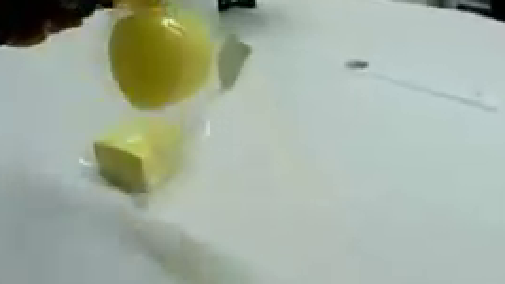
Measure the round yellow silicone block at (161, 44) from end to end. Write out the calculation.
True span ≈ 7.0 cm
Edge pixels: (161, 10), (161, 106)
Span in pixels = 106 − 10 = 96 px
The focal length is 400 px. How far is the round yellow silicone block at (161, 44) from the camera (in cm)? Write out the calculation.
Distance from the camera = focal length × true span ÷ span in pixels = 400 × 7.0 ÷ 96 = 29.2 cm
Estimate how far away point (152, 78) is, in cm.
27.8
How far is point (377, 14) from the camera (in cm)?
90.3
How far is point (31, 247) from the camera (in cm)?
34.8
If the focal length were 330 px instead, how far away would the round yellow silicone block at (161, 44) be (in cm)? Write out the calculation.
Distance from the camera = focal length × true span ÷ span in pixels = 330 × 7.0 ÷ 96 = 24.1 cm
